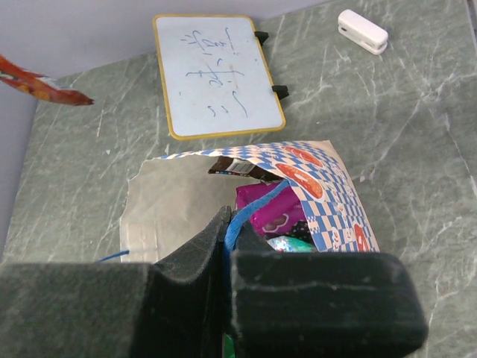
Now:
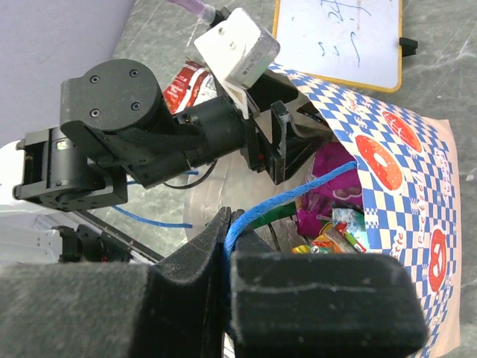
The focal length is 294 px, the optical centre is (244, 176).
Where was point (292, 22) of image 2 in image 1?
[180, 96]
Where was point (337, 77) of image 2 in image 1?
[233, 130]
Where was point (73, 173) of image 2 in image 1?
out of view
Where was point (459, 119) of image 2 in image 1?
[338, 135]
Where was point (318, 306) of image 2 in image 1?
on the gripper
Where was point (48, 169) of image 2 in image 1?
out of view
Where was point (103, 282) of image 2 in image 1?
on the gripper
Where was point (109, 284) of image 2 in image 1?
on the gripper
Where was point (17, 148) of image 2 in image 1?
out of view
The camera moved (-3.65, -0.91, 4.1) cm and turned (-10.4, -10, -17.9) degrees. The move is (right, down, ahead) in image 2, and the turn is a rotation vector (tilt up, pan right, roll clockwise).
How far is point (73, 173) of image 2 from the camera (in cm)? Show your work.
Match in image 1: out of view, so can't triangulate
Depth ≈ 24.9 cm
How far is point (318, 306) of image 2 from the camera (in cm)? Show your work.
Match in image 1: it moves with the camera, so can't triangulate
Depth ≈ 4.0 cm
